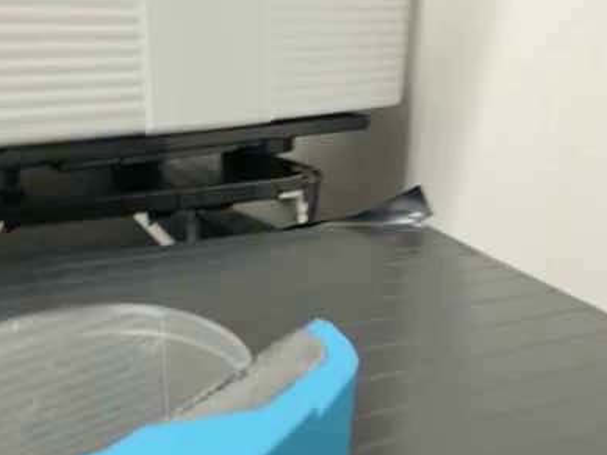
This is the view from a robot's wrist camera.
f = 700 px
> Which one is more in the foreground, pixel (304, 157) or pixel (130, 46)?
Pixel (130, 46), by the look of it.
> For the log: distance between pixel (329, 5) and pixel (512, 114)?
roughly 117 mm
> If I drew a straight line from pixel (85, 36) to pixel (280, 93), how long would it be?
About 117 mm apart.
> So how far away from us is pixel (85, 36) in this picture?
It's about 331 mm away.
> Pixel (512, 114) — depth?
It's about 395 mm away.
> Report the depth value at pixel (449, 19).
About 426 mm from the camera.
